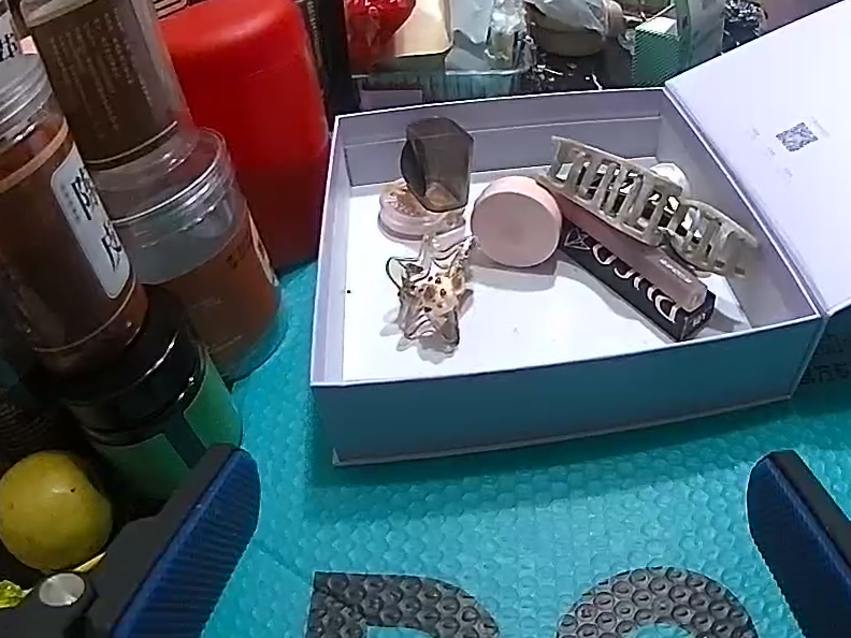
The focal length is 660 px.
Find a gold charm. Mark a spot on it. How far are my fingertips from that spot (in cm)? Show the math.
Where the fingertips would meet: pixel (494, 439), depth ≈ 13.1 cm
Gold charm: pixel (431, 284), depth ≈ 32.7 cm
Forward = object depth - fingertip depth = 32.7 - 13.1 = 19.6 cm
Right of the fingertips ≈ -3.2 cm
Down from the fingertips ≈ -2.7 cm
Distance = sqrt(forward^2 + right^2 + down^2) = sqrt(19.6^2 + (-3.2)^2 + (-2.7)^2) = 20.0 cm
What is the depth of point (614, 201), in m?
0.344
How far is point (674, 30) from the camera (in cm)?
49.7
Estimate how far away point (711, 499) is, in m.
0.265
